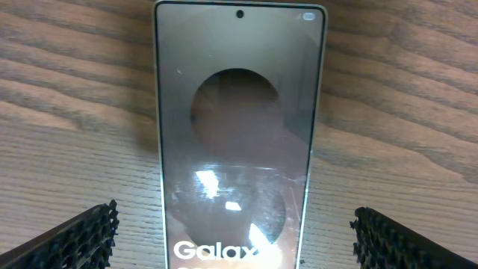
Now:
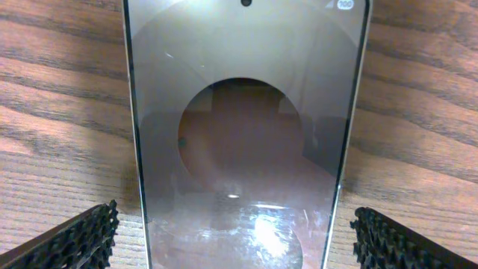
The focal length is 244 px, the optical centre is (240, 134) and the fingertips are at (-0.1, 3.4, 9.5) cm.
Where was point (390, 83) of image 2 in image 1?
[347, 74]
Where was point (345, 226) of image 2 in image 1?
[319, 189]
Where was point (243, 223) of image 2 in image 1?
[239, 182]
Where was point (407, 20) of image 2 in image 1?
[357, 28]
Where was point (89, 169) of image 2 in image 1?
[119, 141]
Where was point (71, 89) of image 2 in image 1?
[109, 79]
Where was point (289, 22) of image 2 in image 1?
[270, 29]
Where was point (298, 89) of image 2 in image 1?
[277, 77]
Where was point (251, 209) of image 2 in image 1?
[245, 171]
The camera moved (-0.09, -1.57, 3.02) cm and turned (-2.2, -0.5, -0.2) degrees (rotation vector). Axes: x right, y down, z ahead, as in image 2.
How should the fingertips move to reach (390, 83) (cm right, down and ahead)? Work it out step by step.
Same point in image 1: (347, 74)
Lens distortion: small
Corrected for the turn = (347, 74) rotated by (2.2, 0.5, 0.2) degrees = (351, 64)
Shift in x = 351 − 390 = -39 px
Pixels from centre = 351 − 240 = 111 px
Depth = (focal length × move right − pixels from centre × move ahead) ÷ shift = (244 × (-0.09) − 111 × 3.02) ÷ (-39) = (-21.96 − 335.22) ÷ (-39) = -357.18 ÷ (-39) = 9.2 cm
Right of the camera = (x − centre x) × depth ÷ focal length = (390 − 240) × 9.2 ÷ 244 = 5.7 cm
Down from the camera = (y − centre y) × depth ÷ focal length = (83 − 134) × 9.2 ÷ 244 = -1.9 cm
Offset = (right, down, depth) − fingertips = (5.7, -1.9, 9.2) − (-0.1, 3.4, 9.5) = (5.8, -5.3, -0.3) cm
Between the fingers? no
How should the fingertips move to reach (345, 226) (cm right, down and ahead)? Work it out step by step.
Same point in image 1: (319, 189)
Lens distortion: small
Corrected for the turn = (319, 189) rotated by (2.2, 0.5, 0.2) degrees = (321, 180)
Shift in y = 180 − 226 = -46 px
Pixels from centre = 180 − 134 = 46 px
Depth = (focal length × move down − pixels from centre × move ahead) ÷ shift = (244 × (-1.57) − 46 × 3.02) ÷ (-46) = (-383.08 − 138.92) ÷ (-46) = -522 ÷ (-46) = 11.3 cm
Right of the camera = (x − centre x) × depth ÷ focal length = (345 − 240) × 11.3 ÷ 244 = 4.9 cm
Down from the camera = (y − centre y) × depth ÷ focal length = (226 − 134) × 11.3 ÷ 244 = 4.3 cm
Offset = (right, down, depth) − fingertips = (4.9, 4.3, 11.3) − (-0.1, 3.4, 9.5) = (5.0, 0.9, 1.8) cm
Between the fingers? no
